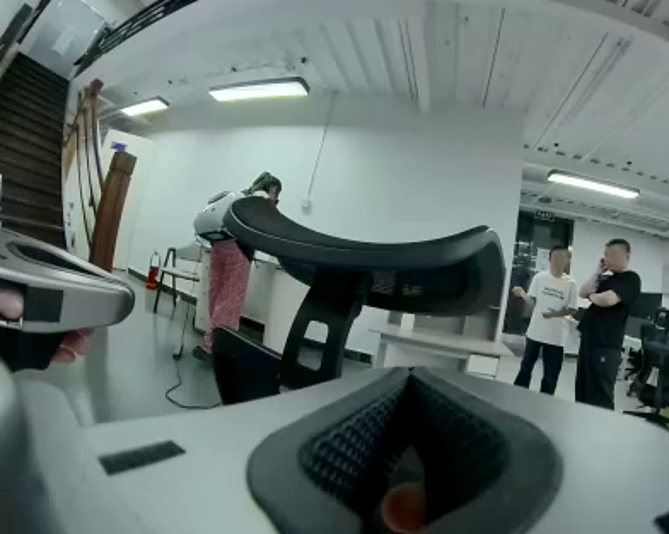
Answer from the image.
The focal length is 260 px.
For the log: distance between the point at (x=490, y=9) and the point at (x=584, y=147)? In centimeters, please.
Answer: I'd say 207.3 centimeters.
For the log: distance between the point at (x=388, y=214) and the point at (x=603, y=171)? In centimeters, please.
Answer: I'd say 291.0 centimeters.
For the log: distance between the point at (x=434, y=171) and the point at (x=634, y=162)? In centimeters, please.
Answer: I'd say 268.3 centimeters.
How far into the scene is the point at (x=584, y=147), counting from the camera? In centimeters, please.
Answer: Its depth is about 184.7 centimeters.
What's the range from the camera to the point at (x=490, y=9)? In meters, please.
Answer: About 1.005 meters.
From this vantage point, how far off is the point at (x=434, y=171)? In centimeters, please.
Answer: It's about 210.8 centimeters away.
